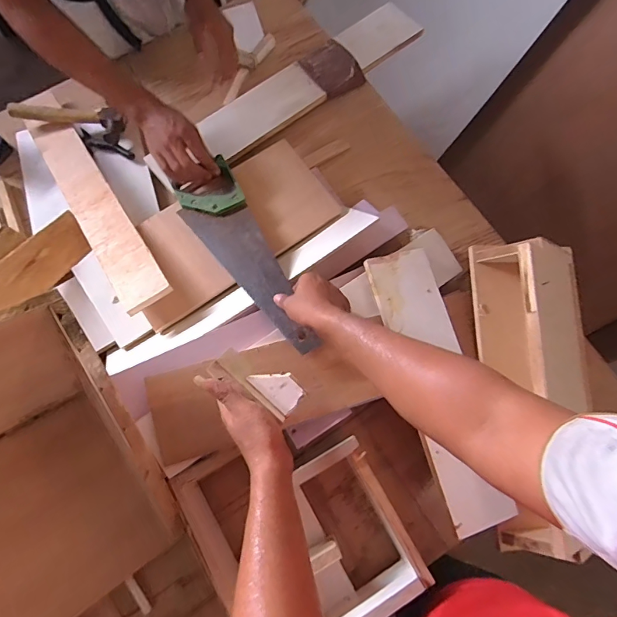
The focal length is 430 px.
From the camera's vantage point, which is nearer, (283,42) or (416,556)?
(416,556)

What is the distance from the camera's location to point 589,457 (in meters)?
0.301

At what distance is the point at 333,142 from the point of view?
0.855 meters

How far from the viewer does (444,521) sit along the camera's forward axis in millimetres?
666

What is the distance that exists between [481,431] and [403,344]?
13.2 cm

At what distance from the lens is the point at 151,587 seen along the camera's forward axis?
659 millimetres

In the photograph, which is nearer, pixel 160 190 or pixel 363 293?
pixel 363 293

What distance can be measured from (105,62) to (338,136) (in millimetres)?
438

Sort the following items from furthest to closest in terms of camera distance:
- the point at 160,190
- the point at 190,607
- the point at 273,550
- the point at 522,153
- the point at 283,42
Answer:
the point at 522,153 → the point at 283,42 → the point at 160,190 → the point at 190,607 → the point at 273,550

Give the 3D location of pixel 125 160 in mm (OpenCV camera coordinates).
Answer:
(-374, -301, 872)

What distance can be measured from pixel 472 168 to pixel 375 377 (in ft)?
3.945

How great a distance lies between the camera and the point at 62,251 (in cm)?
75.8

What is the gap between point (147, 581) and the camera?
0.662 m

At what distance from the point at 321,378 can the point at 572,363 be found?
0.385 metres

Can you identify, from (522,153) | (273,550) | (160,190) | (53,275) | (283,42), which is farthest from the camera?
(522,153)

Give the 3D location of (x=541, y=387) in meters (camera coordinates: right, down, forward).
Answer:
(0.331, 0.112, 0.609)

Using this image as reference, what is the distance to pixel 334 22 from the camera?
1.659m

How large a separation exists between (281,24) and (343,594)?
3.632ft

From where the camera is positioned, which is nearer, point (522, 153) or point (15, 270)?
point (15, 270)

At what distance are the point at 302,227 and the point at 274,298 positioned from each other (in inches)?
7.26

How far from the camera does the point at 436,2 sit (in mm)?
1340

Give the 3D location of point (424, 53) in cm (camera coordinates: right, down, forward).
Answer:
(39.1, -85.6, 143.9)

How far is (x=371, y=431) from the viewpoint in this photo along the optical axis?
72.7 cm
